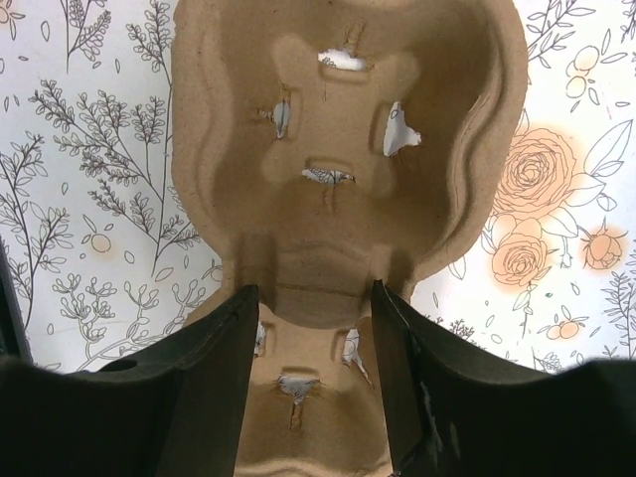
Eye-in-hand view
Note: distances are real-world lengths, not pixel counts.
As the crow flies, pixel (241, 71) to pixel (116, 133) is seven centimetres.
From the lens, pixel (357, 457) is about seventeen centimetres away.
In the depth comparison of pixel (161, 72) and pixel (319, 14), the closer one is pixel (319, 14).
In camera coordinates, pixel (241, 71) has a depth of thirteen centimetres.
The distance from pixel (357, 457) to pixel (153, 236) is thirteen centimetres.
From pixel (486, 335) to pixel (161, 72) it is nineteen centimetres.
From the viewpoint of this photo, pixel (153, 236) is eighteen centimetres away.
